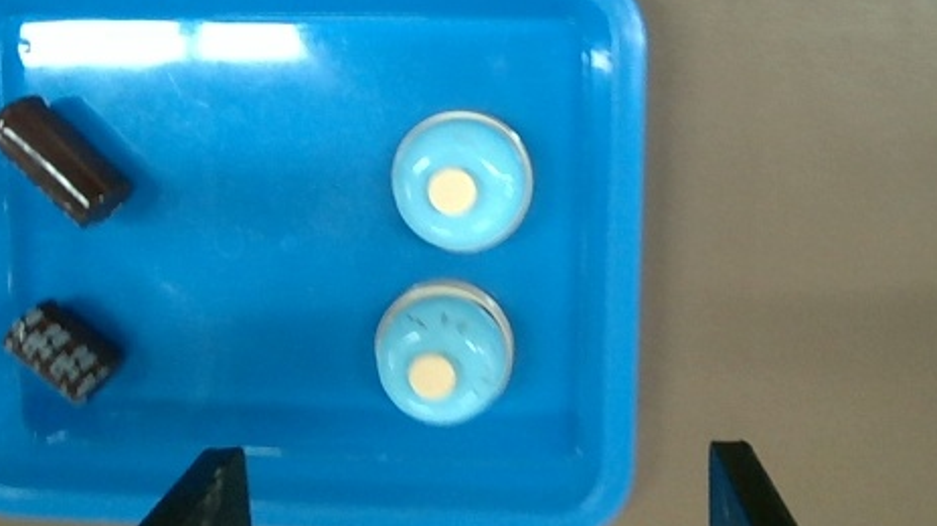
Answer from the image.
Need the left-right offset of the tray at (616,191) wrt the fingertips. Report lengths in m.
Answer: right: 0.049
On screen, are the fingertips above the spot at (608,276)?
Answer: no
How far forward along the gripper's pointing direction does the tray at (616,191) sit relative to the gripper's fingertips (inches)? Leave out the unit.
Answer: 7.1
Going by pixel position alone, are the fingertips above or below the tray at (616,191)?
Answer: below
